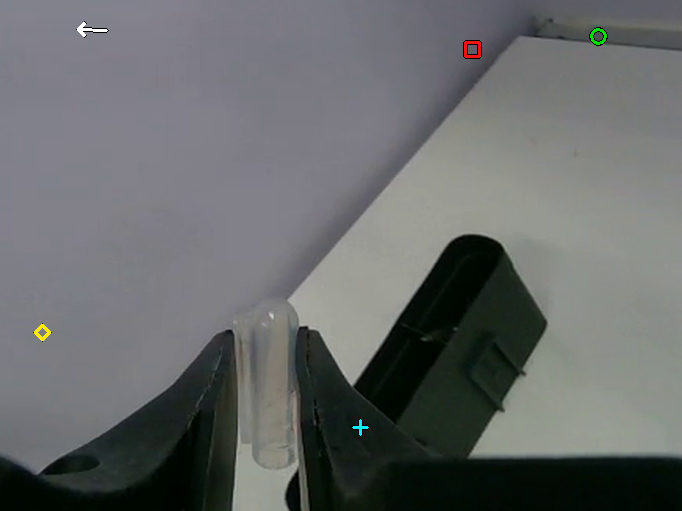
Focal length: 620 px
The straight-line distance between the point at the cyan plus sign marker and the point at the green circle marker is 73.6 cm.
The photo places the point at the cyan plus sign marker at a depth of 8.8 cm.
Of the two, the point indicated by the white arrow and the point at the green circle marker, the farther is the point at the green circle marker.
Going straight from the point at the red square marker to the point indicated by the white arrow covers 44.9 cm.
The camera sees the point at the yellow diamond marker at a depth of 58.2 cm.
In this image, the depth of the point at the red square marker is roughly 75.0 cm.
